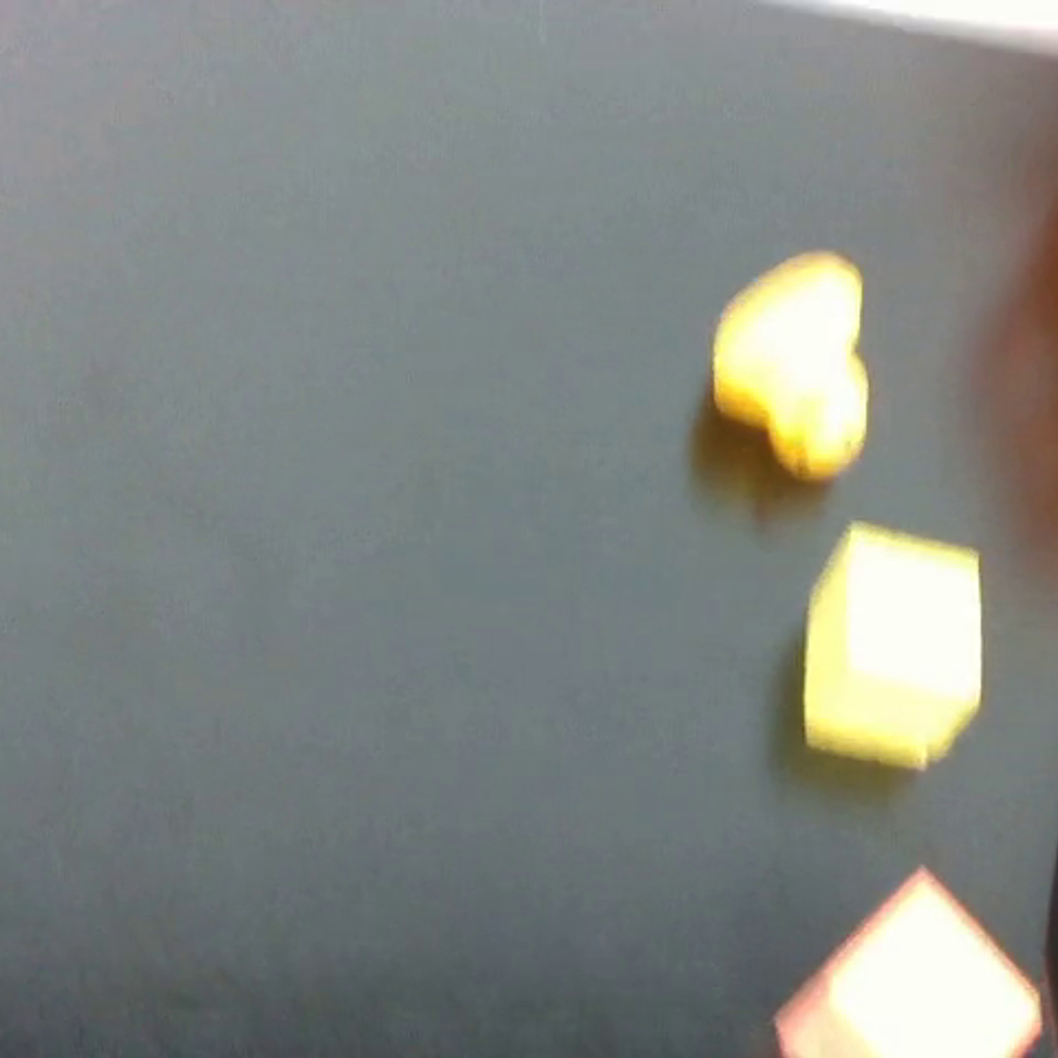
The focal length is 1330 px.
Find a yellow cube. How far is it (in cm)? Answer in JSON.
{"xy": [895, 607], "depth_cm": 35.2}
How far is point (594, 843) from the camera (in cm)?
33.8
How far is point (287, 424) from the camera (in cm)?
38.9
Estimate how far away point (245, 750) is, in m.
0.333
